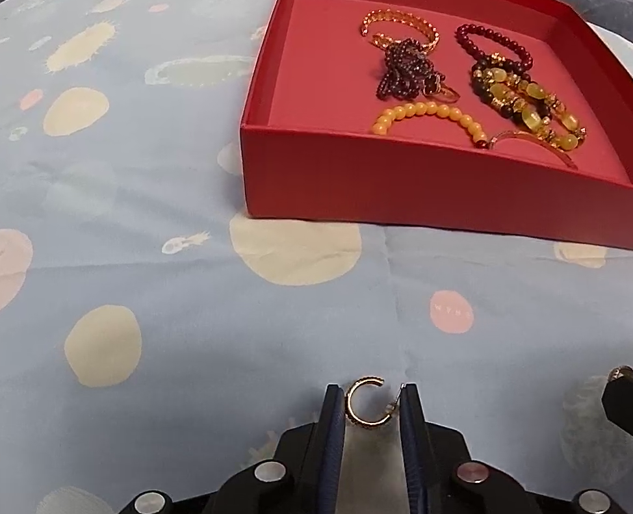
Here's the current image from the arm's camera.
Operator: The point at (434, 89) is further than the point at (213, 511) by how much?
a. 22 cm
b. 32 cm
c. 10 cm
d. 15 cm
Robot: d. 15 cm
